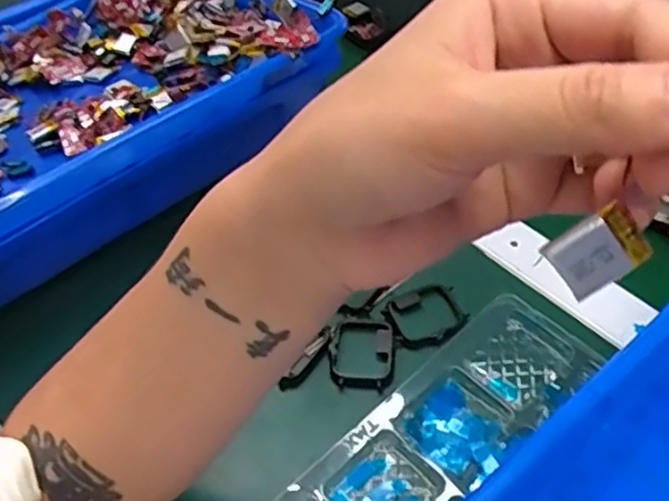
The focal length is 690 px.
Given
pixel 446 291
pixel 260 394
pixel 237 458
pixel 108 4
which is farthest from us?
pixel 108 4

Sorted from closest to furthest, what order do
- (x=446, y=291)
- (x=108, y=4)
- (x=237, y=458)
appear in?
(x=237, y=458), (x=446, y=291), (x=108, y=4)

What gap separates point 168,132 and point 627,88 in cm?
34.4

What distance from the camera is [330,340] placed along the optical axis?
40.5cm

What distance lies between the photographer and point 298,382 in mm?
398

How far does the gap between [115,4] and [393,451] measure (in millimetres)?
426

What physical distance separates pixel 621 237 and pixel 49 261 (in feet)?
1.276

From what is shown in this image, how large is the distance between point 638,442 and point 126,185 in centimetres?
33.3

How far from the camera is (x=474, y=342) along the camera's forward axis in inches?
15.65

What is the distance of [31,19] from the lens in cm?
58.2

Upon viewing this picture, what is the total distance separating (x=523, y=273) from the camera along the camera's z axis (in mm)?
442

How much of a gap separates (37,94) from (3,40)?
0.260 ft

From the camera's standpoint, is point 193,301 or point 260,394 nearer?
point 193,301

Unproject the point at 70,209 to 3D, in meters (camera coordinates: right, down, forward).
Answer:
(-0.162, -0.026, 0.422)

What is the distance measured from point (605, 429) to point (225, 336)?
21.1 cm

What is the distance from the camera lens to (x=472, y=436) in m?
0.366

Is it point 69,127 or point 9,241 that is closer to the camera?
point 9,241

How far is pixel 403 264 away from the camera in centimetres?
19.5

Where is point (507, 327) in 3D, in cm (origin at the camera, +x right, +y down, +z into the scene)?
(10.2, 4.5, 40.4)

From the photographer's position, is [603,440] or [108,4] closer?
[603,440]

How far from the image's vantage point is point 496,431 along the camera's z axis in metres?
0.368

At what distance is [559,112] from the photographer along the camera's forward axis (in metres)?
0.135

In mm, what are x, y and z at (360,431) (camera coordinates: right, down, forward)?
(14, 96, 361)
